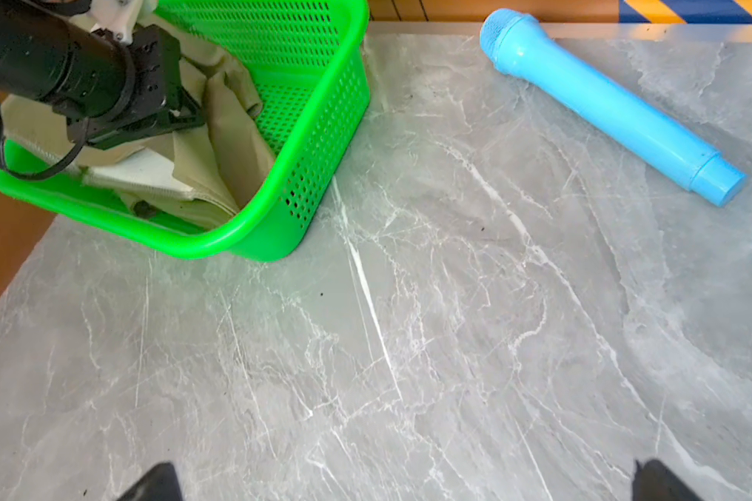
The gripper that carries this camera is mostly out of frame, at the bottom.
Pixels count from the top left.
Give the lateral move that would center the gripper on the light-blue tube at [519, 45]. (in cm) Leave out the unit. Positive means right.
9.8
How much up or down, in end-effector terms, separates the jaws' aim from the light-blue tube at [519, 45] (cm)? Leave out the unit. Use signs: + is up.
1.2
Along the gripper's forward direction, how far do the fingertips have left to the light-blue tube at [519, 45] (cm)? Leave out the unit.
35.6
